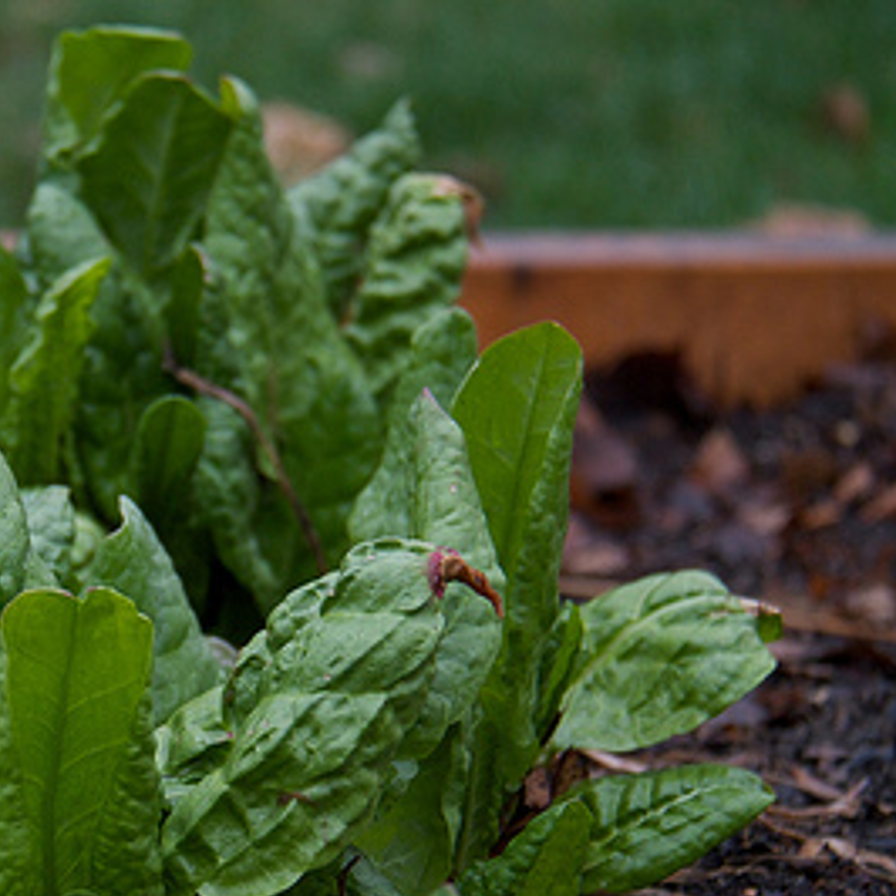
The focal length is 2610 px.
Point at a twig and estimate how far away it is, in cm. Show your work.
Pixel: (261, 442)
Opposite edges: (166, 348), (325, 570)
Size in pixels = √((325 - 166)² + (570 - 348)²) = 273 px
Real size ≈ 9.8 cm
Distance from the camera = focal length × real size / size in pixels = 2610 × 9.8 / 273 = 93.7 cm
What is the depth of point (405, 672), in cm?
68.9
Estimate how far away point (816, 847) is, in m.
0.92
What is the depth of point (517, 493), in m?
0.80
